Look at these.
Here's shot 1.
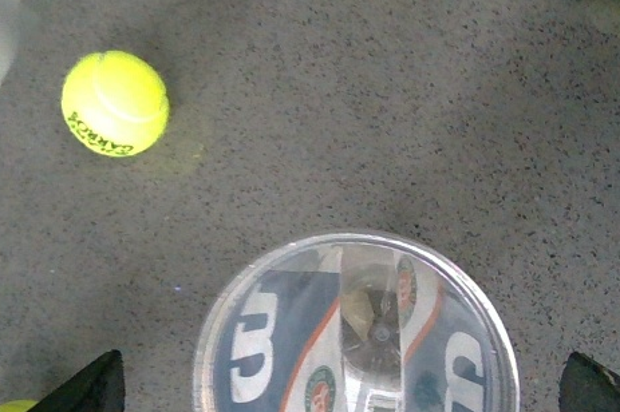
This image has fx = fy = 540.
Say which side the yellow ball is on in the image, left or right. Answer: left
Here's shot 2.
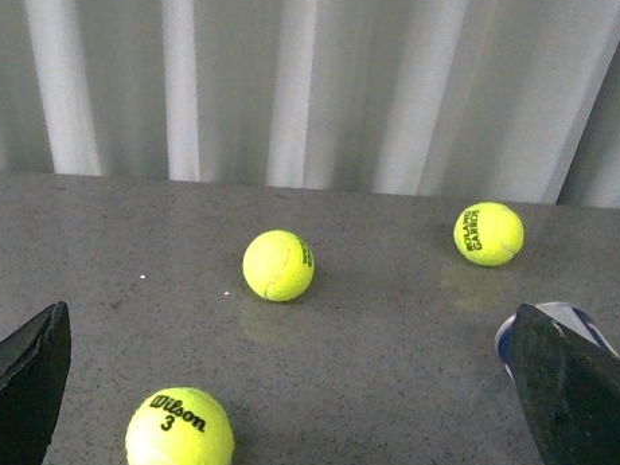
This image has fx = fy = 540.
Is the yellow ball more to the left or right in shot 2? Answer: left
